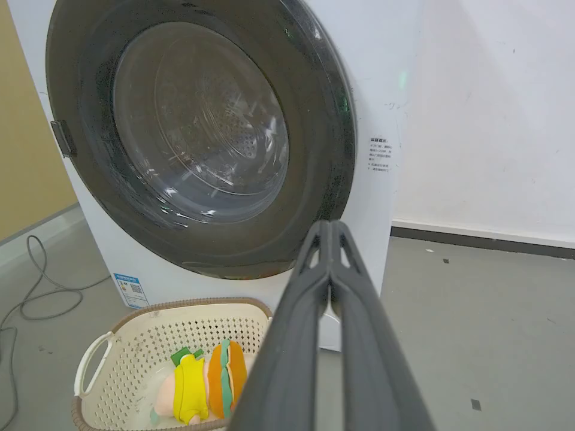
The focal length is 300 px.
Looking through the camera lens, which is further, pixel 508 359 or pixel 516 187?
pixel 516 187

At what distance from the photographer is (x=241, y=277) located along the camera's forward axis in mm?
530

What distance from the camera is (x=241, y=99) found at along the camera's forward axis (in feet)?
1.48

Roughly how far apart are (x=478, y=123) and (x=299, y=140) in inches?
24.93

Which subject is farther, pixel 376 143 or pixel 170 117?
pixel 170 117

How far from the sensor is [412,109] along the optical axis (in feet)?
2.54

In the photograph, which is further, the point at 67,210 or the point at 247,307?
the point at 67,210

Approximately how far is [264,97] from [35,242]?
109.9 cm

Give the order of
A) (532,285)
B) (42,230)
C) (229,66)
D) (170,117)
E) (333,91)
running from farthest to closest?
(42,230), (532,285), (170,117), (229,66), (333,91)

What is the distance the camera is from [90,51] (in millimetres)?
431

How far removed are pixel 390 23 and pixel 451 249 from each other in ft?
2.67

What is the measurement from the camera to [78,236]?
1153 millimetres

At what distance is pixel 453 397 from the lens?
53.3 cm

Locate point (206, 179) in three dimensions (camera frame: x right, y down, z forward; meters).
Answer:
(-0.143, -0.065, 0.546)

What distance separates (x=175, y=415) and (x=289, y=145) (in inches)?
19.00

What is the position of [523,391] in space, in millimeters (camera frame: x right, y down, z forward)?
(469, 355, 519)

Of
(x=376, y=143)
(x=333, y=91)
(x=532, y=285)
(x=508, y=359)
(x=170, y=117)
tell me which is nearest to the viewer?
(x=333, y=91)

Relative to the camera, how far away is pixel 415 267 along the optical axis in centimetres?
86.4

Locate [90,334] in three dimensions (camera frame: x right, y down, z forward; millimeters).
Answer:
(-471, 285, 750)

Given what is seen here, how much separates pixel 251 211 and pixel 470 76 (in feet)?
2.16

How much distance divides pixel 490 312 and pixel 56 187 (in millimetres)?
1447

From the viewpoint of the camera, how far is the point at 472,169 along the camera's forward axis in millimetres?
799

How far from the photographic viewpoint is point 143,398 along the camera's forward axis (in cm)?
58.7
